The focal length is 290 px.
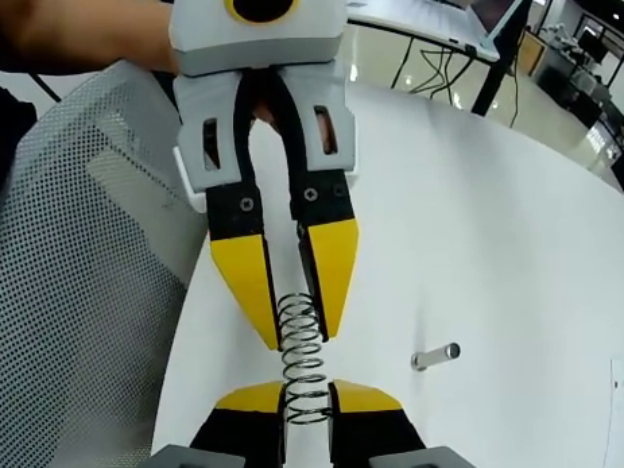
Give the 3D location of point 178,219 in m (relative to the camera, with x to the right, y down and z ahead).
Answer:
(-0.139, -0.018, 0.277)

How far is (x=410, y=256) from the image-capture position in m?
0.27

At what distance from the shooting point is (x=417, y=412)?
0.19m

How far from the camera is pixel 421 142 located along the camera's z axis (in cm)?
37.1

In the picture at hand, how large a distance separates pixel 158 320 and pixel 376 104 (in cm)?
42.2

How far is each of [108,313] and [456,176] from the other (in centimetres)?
41.6

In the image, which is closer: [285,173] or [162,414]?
[162,414]

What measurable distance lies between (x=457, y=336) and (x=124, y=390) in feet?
1.00

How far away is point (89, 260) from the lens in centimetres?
17.3

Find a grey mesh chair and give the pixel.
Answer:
(59, 279)

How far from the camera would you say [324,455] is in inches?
6.54

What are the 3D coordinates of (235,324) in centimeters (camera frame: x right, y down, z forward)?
(-6.2, 7.3, 21.8)

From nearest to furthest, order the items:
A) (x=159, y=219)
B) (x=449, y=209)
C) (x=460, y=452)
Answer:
(x=460, y=452), (x=159, y=219), (x=449, y=209)

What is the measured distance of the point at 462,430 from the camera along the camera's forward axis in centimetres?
17.7

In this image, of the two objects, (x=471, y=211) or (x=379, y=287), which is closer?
(x=379, y=287)

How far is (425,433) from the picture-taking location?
0.582 ft

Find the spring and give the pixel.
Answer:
[301, 352]

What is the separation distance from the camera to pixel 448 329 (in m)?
0.23

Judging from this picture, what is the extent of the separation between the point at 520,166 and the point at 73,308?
60.6cm
